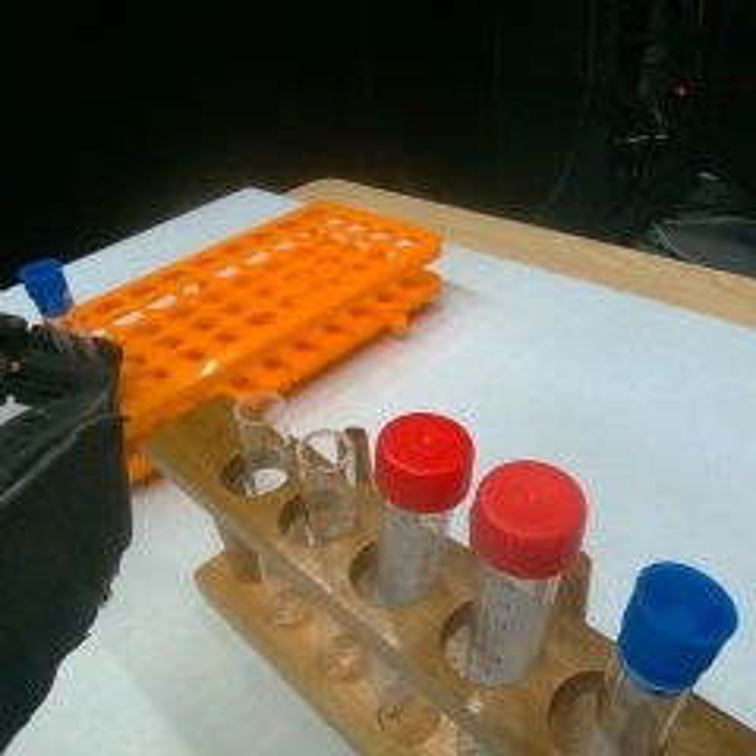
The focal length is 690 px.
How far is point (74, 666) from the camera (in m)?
0.258
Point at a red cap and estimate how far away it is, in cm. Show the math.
Position in the image: (527, 515)
Edges: (517, 574), (539, 465)
Apparent size = sqrt((539 - 517)^2 + (574 - 465)^2) = 111 px
Physical size: about 2.1 cm
Distance = focal length * physical size / apparent size = 690 * 2.1 / 111 = 13.1 cm
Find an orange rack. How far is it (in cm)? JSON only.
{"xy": [240, 319], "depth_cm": 36.6}
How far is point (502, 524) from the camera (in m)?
0.123
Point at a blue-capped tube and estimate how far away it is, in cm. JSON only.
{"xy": [39, 275], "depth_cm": 27.0}
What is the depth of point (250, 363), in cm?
34.9
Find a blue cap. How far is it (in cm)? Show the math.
Position in the image: (681, 618)
Edges: (634, 673), (706, 578)
Apparent size = sqrt((706 - 634)^2 + (673 - 578)^2) = 119 px
Physical size: about 2.0 cm
Distance = focal length * physical size / apparent size = 690 * 2.0 / 119 = 11.6 cm
